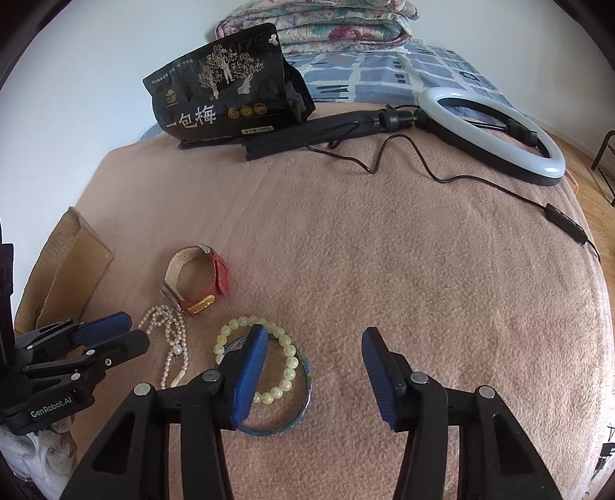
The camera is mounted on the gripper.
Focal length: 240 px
Of pixel (462, 201) and pixel (325, 306), which is a longer way from the camera?
Answer: Pixel (462, 201) is farther.
Distance of pixel (126, 178) from the lens?
Answer: Close to 13.9 in.
Measure pixel (421, 287) to pixel (117, 349), straight line.
Answer: ~8.4 in
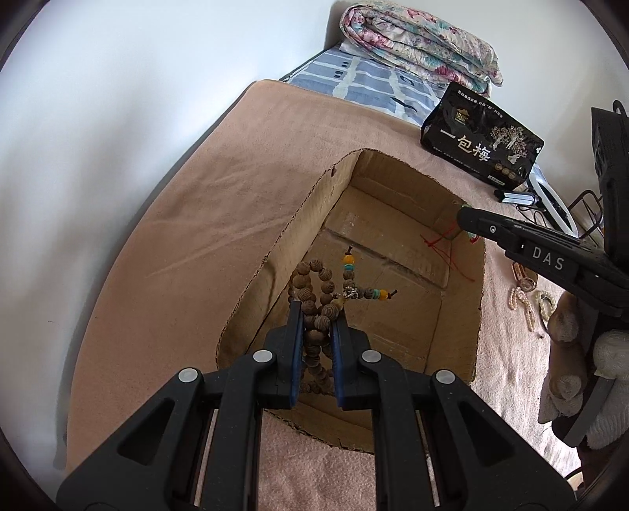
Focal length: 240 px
Of pixel (362, 92) and the open cardboard box at pixel (475, 297), which is a longer way from the camera?
Answer: Pixel (362, 92) is farther.
Distance of pixel (403, 303) from the lens?
Answer: Close to 8.9 in.
Measure pixel (312, 326) to pixel (403, 303), straight line.
Answer: ~5.9 in
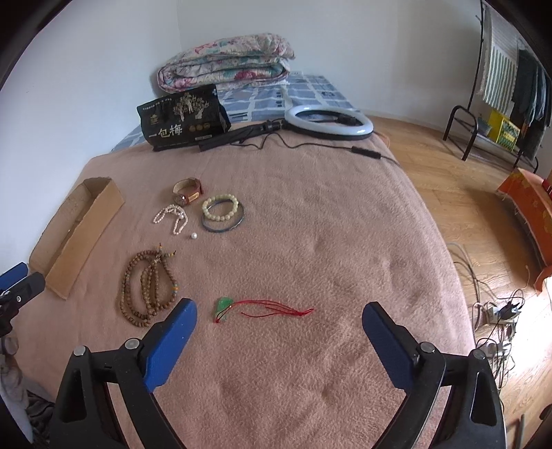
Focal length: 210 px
Of the loose pearl at pixel (193, 236) and the watch at pixel (188, 192), which is a longer way from the camera?
Answer: The watch is farther.
Distance of pixel (441, 203) from the lens?
Answer: Close to 32.0 in.
Measure the loose pearl at pixel (193, 236) to pixel (260, 356), straight line.
Answer: ~7.6 in
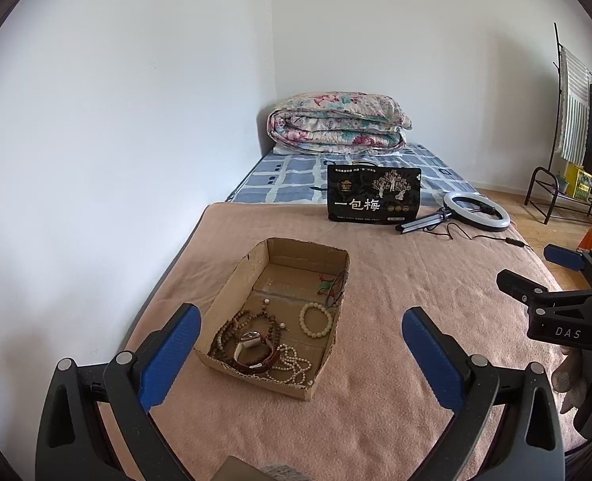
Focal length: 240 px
Of the pink blanket at pixel (397, 344) and pixel (387, 128), which is a longer way from the camera?
Answer: Pixel (387, 128) is farther.
Distance of the watch at pixel (255, 350) from the lens?
Answer: Close to 12.9 in.
Measure the box at pixel (276, 309) to pixel (162, 65), straight line.
Answer: ~22.7 in
